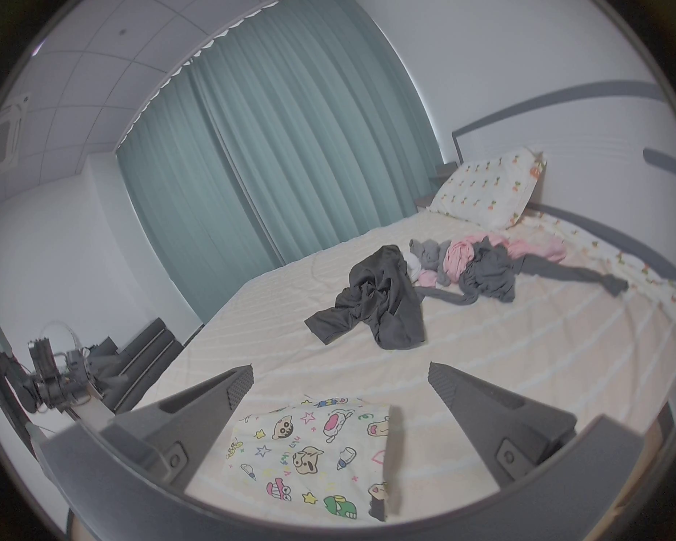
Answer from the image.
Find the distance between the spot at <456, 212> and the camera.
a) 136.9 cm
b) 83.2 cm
b
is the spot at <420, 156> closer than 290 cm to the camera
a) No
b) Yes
b
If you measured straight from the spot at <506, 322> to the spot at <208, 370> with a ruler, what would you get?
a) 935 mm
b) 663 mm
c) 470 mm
a
